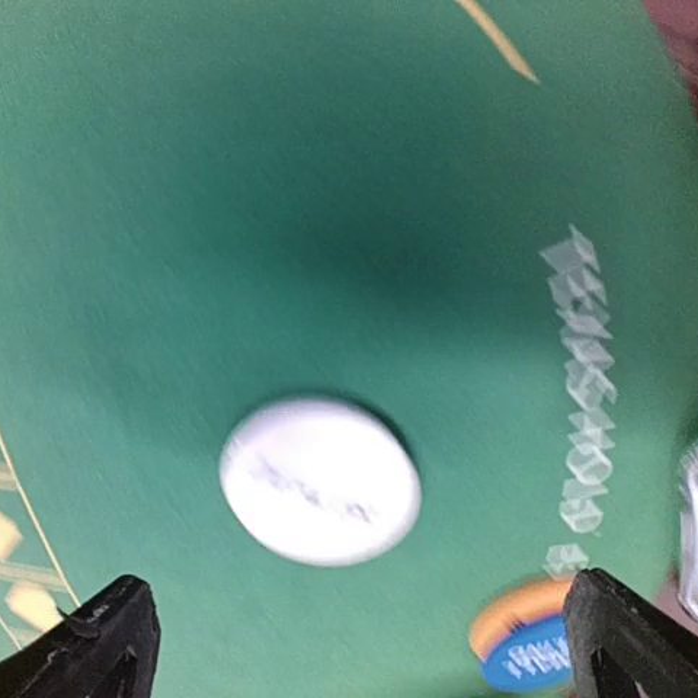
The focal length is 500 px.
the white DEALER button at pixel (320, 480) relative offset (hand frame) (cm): left by 1, up by 1, forward by 3
